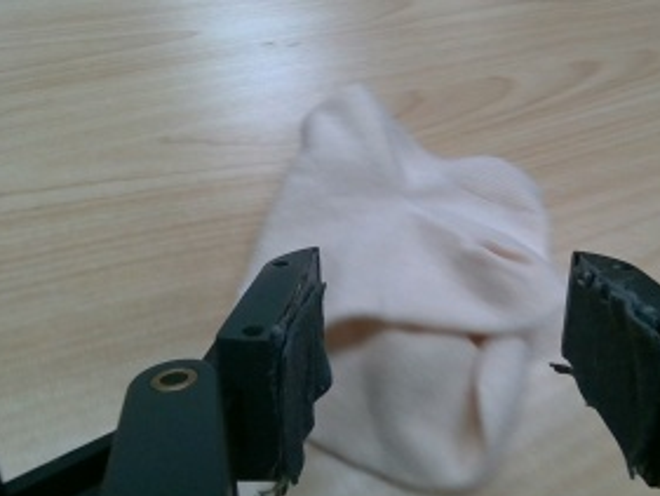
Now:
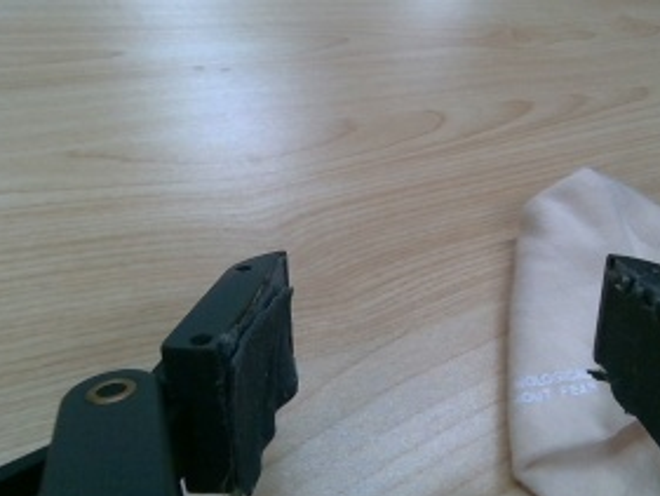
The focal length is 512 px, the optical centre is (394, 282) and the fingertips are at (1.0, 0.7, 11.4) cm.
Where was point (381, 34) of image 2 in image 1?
out of view
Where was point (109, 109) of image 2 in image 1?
[192, 92]
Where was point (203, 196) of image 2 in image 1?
[284, 177]
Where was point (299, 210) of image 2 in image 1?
[371, 188]
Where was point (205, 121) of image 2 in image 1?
[279, 99]
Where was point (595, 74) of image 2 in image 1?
out of view
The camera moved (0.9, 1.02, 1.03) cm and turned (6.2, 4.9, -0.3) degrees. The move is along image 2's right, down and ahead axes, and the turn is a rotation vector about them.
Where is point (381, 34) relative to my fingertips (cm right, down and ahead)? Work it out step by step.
In image 1: out of view, so can't triangulate
Depth by eye ≈ 25.1 cm
Right of the camera ≈ -0.7 cm
Down from the camera ≈ -12.3 cm
From the fingertips = (right, down, depth) - fingertips = (-0.7, -12.3, 25.1) - (1.0, 0.7, 11.4) = (-1.7, -13.0, 13.7) cm
Would the fingertips close on that exact spot? no
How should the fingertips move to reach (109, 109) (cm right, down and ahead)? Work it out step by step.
In image 1: (192, 92)
Lens distortion: small
Corrected for the turn = (192, 92) rotated by (-6.2, -4.9, 0.3) degrees = (148, 146)
Shift in x = 148 - 109 = 39 px
Pixels from centre = 148 - 394 = -246 px
Depth = (focal length · move right - pixels from centre · move ahead) / shift = (512 · 0.9 - (-246) · 1.03) / 39 = (460.8 - (-253.38)) / 39 = 714.18 / 39 = 18.3 cm
Right of the camera ≈ -10.3 cm
Down from the camera ≈ -6.3 cm
From the fingertips = (right, down, depth) - fingertips = (-10.3, -6.3, 18.3) - (1.0, 0.7, 11.4) = (-11.3, -7.0, 6.9) cm
Would the fingertips close on that exact spot? no
